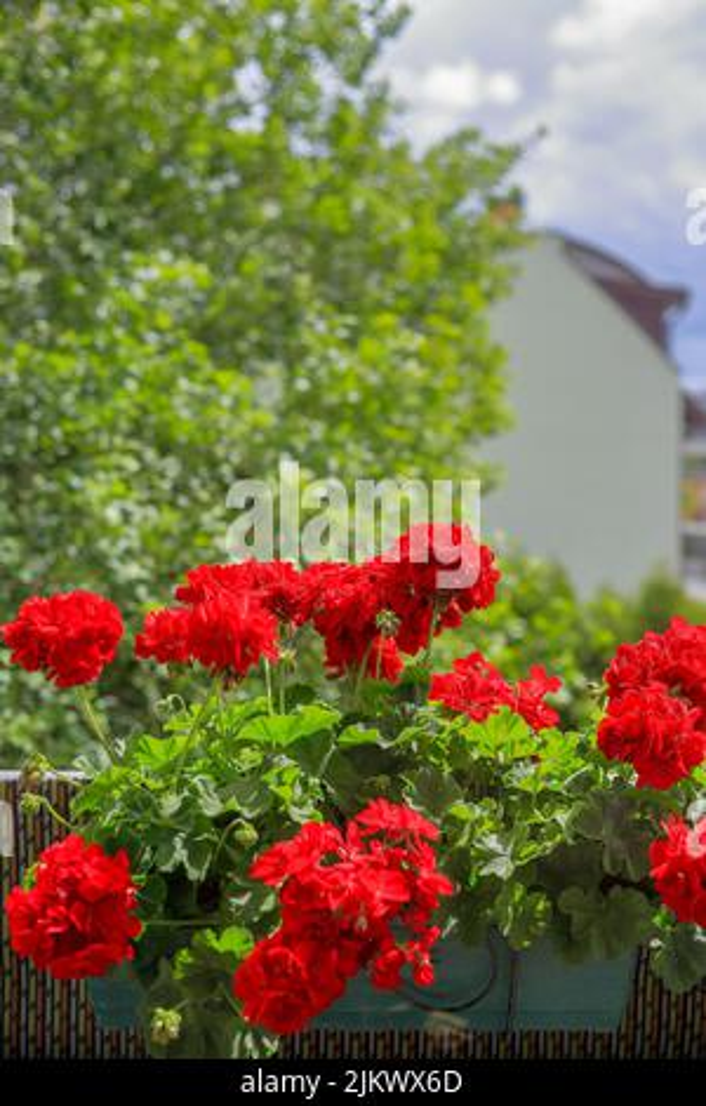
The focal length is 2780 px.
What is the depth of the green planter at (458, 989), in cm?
217.1
